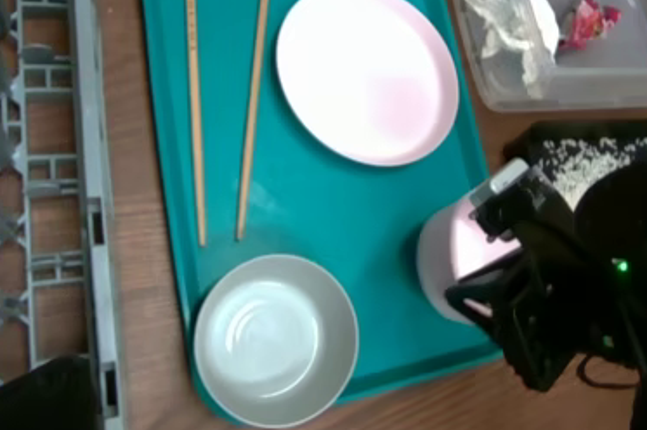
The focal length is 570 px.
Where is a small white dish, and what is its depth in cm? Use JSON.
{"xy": [366, 66], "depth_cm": 54.5}
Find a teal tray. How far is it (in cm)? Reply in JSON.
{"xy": [339, 212], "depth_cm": 49.9}
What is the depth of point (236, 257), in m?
0.452
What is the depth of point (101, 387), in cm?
31.1
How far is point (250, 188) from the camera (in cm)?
47.2
